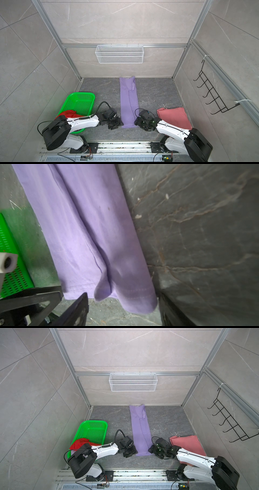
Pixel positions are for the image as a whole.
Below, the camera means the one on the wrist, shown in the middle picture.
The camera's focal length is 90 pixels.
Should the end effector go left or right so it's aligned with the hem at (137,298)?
Right
